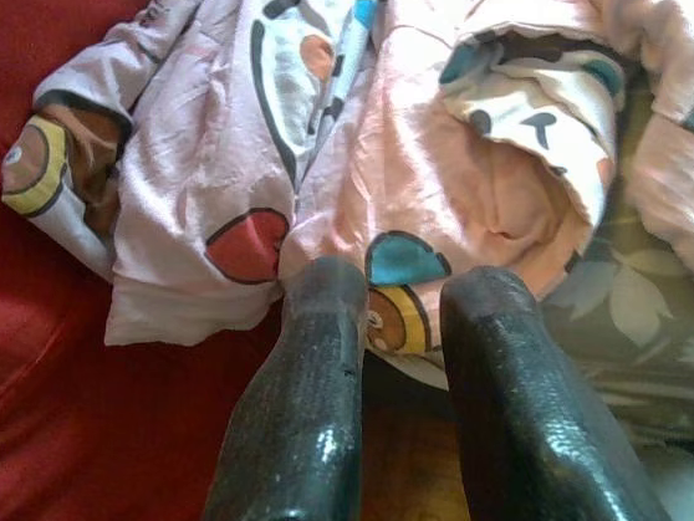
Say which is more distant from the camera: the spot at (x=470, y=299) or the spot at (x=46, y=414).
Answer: the spot at (x=46, y=414)
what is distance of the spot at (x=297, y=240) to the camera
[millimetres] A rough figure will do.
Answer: 341 millimetres
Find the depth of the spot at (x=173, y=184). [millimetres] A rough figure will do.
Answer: 326 millimetres
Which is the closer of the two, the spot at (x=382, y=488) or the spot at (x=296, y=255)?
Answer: the spot at (x=296, y=255)
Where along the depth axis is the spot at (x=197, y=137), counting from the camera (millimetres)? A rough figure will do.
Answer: 333 millimetres
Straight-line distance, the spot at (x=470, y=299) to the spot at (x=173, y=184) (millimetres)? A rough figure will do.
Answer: 283 millimetres
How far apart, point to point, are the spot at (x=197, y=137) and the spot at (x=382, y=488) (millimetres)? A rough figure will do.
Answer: 540 millimetres
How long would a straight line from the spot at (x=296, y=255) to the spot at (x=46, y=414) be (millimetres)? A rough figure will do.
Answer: 213 millimetres
